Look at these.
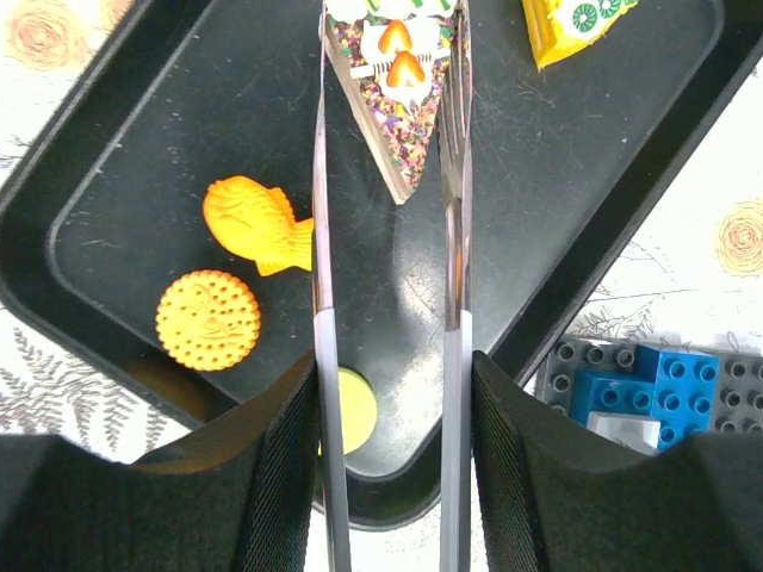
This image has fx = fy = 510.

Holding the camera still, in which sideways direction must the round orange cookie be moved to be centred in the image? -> right
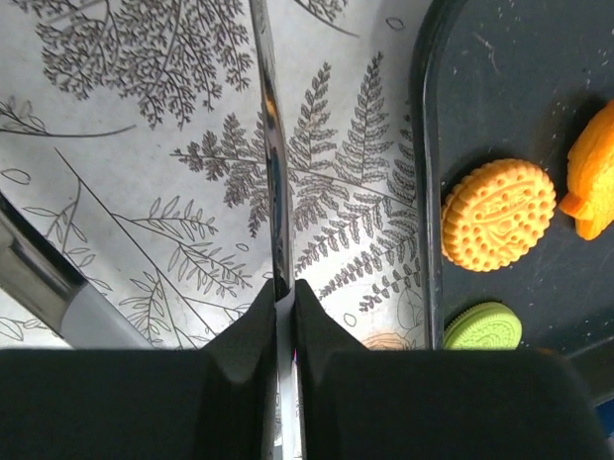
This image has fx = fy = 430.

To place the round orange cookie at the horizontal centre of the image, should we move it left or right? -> left
